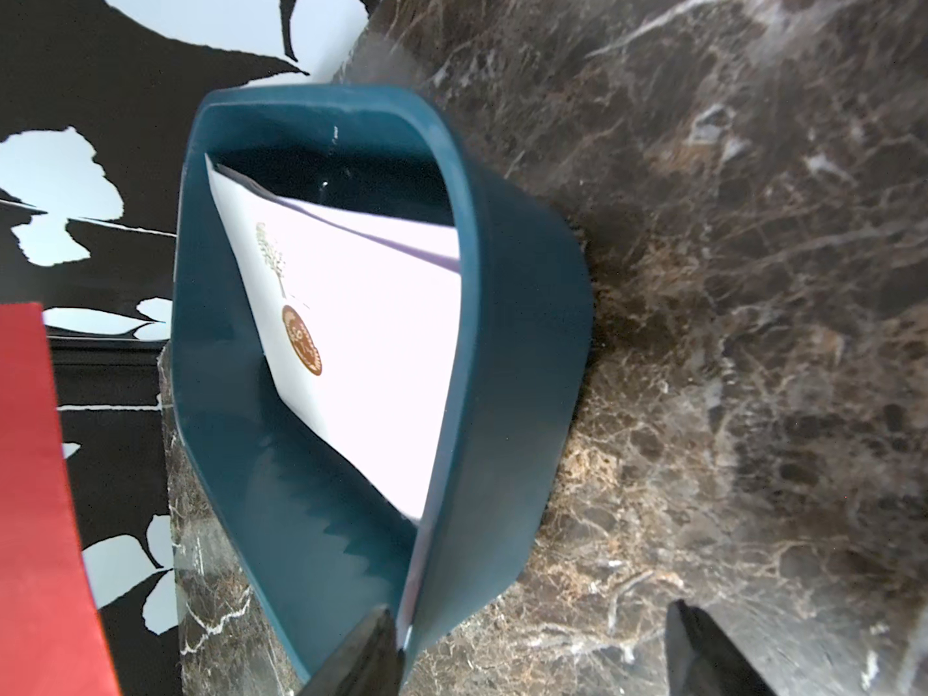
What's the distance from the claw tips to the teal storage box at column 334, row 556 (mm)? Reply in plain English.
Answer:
From the end effector fingertips to the teal storage box at column 334, row 556 it is 123 millimetres.
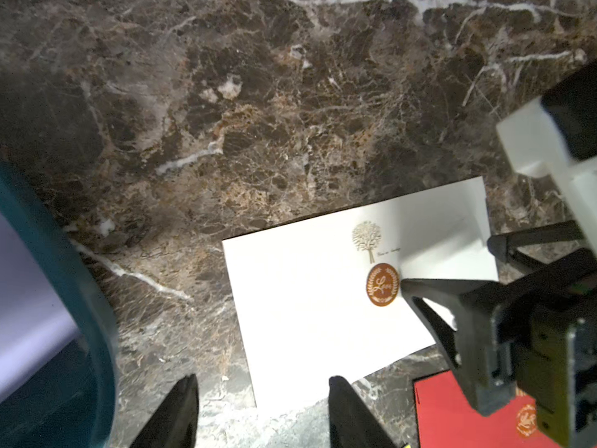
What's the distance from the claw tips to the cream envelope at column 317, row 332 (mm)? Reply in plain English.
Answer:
From the end effector fingertips to the cream envelope at column 317, row 332 it is 105 millimetres.
